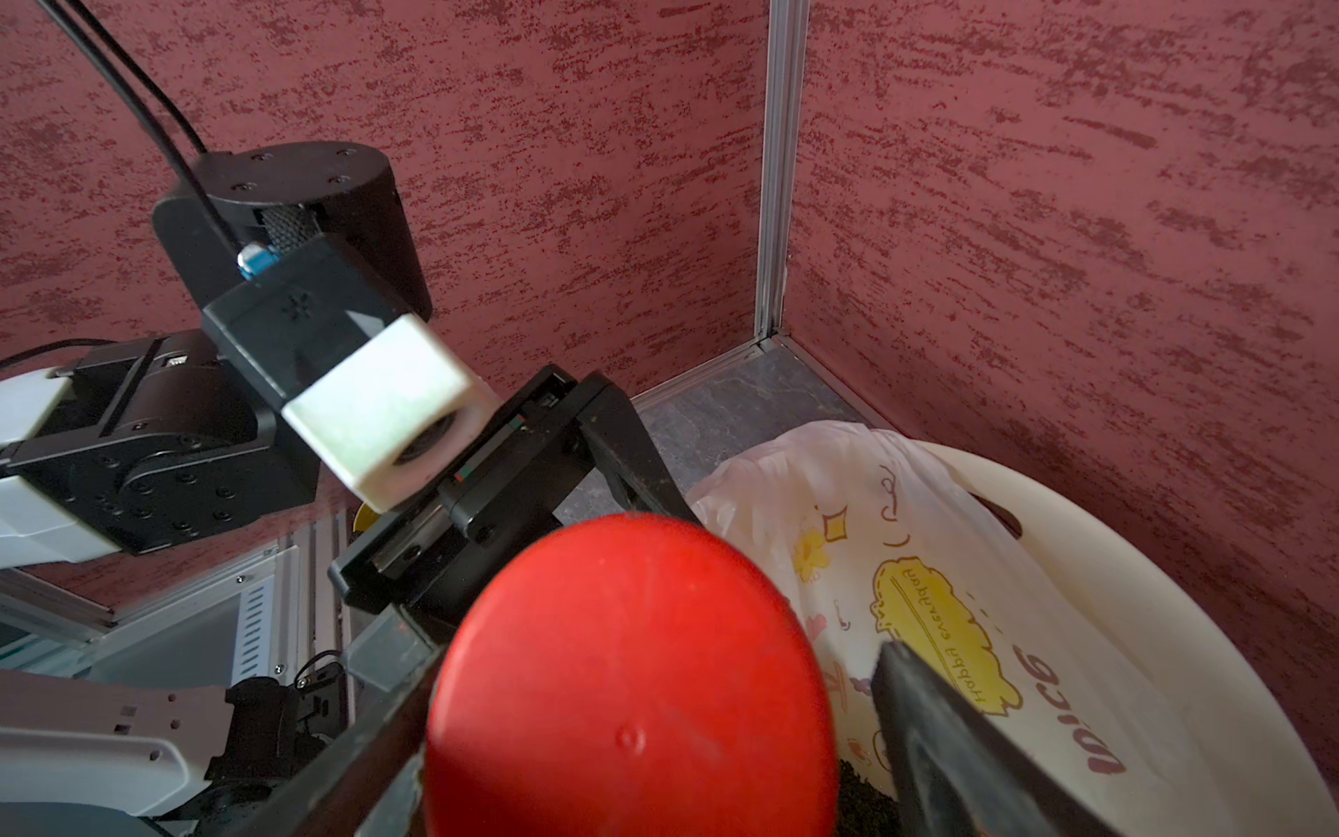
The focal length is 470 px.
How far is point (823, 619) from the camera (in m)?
0.318
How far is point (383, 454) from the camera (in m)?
0.089
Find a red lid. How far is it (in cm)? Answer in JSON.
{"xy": [630, 702], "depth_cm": 7.0}
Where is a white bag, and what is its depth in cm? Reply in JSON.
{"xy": [881, 550], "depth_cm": 30.4}
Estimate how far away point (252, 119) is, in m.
0.396
